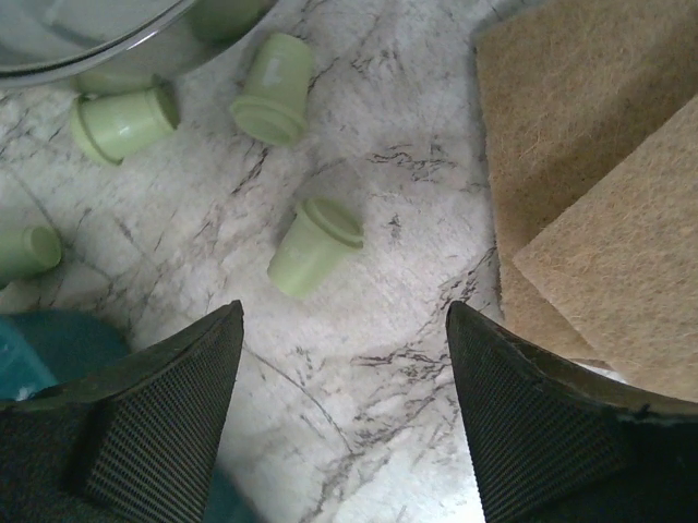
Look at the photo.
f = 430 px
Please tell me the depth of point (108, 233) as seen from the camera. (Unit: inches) 9.4 in
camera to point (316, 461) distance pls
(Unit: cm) 22.7 cm
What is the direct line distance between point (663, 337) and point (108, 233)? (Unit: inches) 10.4 in
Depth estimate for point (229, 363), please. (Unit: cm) 13.2 cm
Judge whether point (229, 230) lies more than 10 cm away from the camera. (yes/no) Yes
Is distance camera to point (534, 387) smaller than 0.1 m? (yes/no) Yes
